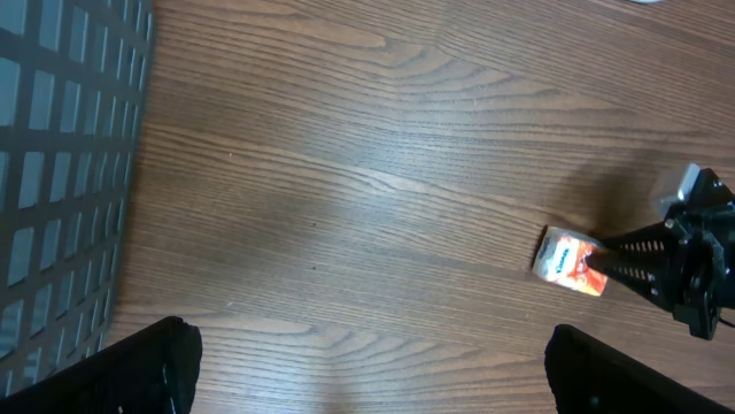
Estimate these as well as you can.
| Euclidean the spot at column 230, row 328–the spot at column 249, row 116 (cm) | 20.1 |
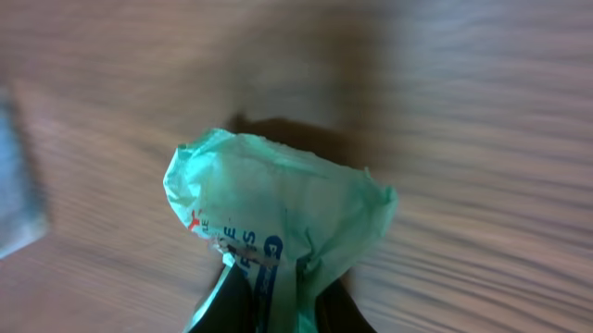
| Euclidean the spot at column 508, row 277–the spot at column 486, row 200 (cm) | 3.6 |
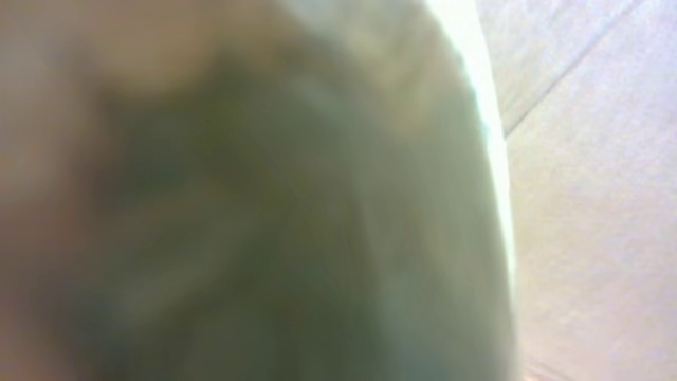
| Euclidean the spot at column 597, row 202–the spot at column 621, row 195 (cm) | 1.6 |
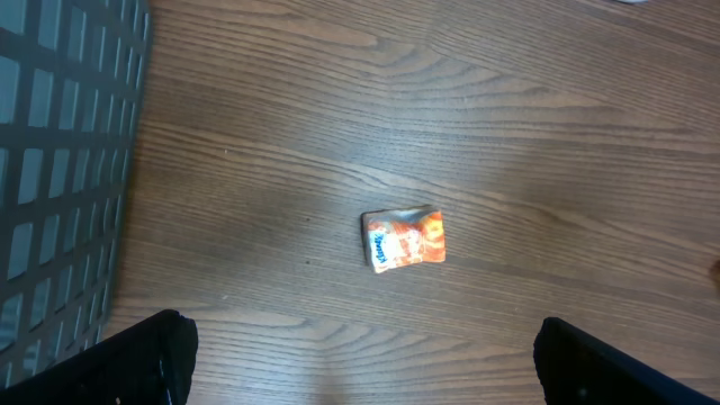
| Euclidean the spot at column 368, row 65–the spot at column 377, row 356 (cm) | 29.5 |
